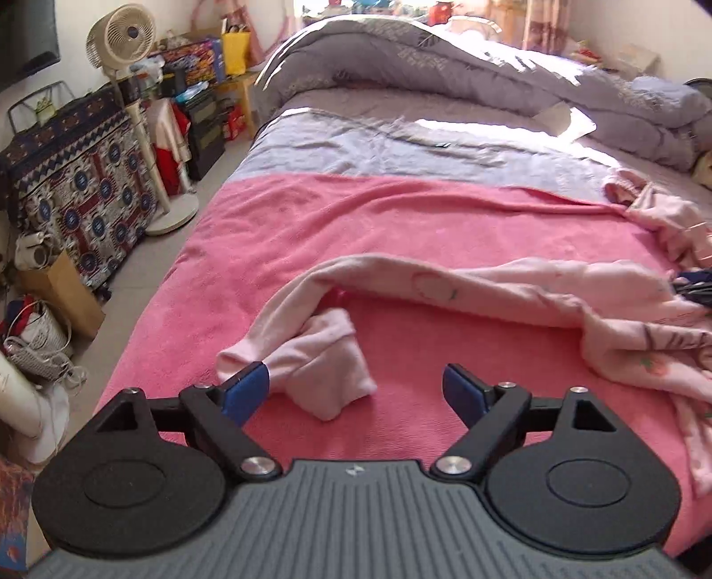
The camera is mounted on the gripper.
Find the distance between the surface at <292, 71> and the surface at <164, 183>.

37.3 in.

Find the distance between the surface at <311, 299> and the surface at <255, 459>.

7.0 in.

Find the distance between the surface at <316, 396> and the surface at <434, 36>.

38.8 in.

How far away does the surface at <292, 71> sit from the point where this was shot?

30.8 in.

